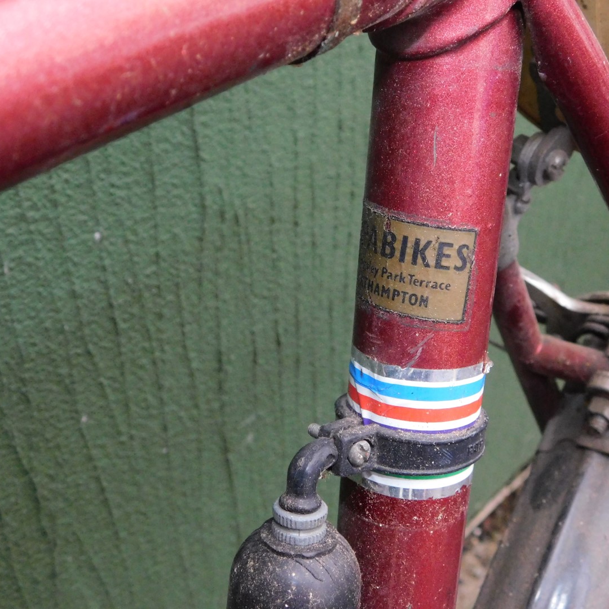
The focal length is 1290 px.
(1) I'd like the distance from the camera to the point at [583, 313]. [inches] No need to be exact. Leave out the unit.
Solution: 16
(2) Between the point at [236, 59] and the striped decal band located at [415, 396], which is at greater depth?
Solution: striped decal band located at [415, 396]
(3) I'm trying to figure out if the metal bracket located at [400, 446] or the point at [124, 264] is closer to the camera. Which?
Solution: metal bracket located at [400, 446]
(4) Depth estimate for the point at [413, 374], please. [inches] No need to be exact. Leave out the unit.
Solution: 11
